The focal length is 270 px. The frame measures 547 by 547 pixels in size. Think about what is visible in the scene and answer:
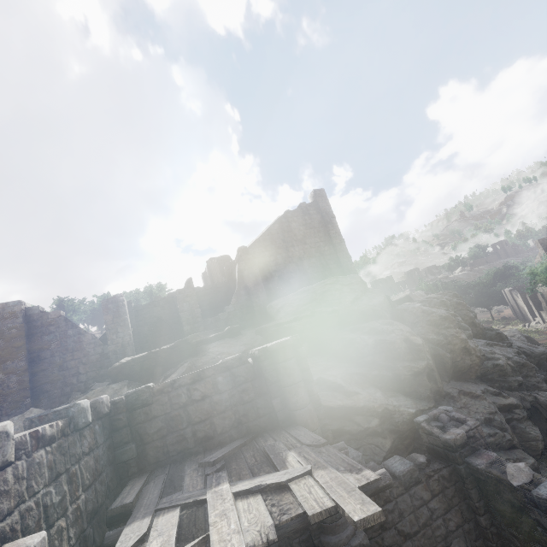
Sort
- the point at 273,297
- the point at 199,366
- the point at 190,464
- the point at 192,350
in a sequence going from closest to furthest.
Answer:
the point at 190,464
the point at 199,366
the point at 192,350
the point at 273,297

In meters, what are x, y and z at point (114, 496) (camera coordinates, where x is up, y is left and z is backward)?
(-4.52, 3.22, -5.55)

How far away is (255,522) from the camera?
3.43 m

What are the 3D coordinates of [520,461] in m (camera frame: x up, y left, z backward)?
(-8.00, -10.51, -11.66)

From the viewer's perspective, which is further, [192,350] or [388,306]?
[388,306]

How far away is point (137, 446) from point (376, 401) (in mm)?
9074

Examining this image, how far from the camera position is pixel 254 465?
5.24m

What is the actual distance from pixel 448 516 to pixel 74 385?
61.9 feet

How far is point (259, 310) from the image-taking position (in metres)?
21.3

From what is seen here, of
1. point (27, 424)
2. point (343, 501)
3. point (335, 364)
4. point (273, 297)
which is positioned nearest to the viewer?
point (343, 501)

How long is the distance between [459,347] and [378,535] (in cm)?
1209

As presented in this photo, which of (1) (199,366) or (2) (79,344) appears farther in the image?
(2) (79,344)

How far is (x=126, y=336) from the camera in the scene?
1777 cm

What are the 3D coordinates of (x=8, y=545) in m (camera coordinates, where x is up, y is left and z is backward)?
(-2.66, 2.59, -2.67)

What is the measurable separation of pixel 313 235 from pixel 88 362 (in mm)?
19861

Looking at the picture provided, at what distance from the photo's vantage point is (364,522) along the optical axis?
10.2 feet

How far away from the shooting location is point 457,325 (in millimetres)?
18250

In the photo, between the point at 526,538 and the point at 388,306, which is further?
the point at 388,306

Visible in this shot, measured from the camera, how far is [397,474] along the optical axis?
25.5 feet

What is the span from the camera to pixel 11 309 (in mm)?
16219

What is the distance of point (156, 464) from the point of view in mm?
6422

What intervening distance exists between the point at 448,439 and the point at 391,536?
3029mm

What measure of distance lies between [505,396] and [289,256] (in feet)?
54.7
